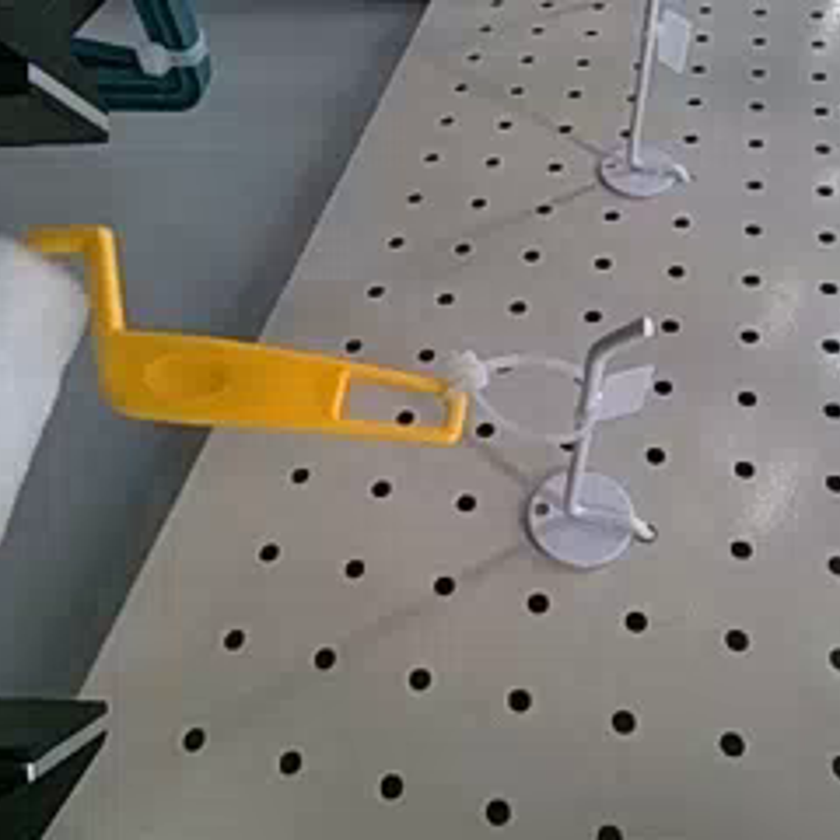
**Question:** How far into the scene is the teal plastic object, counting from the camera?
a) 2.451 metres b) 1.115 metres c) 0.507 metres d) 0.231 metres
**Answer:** d) 0.231 metres

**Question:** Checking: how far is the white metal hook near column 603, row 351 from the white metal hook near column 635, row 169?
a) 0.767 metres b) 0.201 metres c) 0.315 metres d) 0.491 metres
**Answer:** b) 0.201 metres

